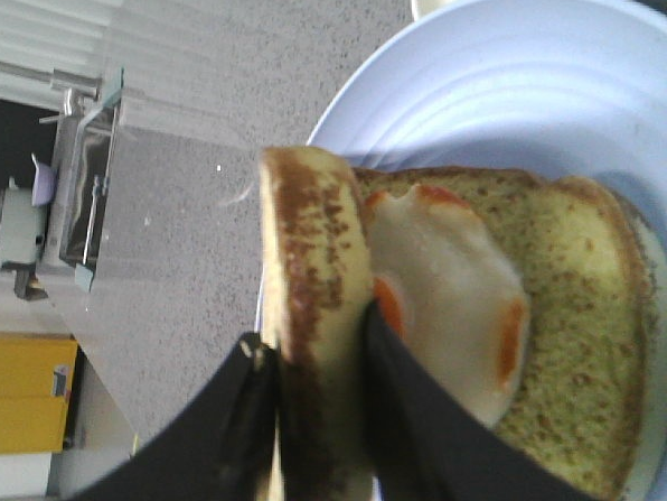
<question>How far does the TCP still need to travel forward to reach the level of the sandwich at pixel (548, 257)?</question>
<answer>1.2 in</answer>
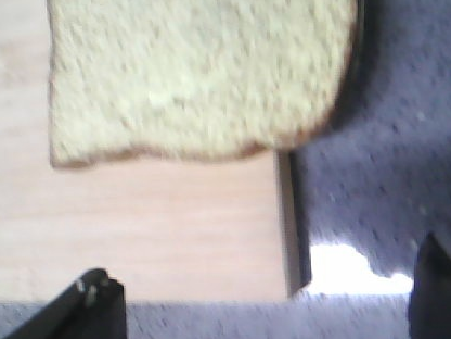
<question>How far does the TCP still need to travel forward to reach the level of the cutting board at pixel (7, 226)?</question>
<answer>5.9 in</answer>
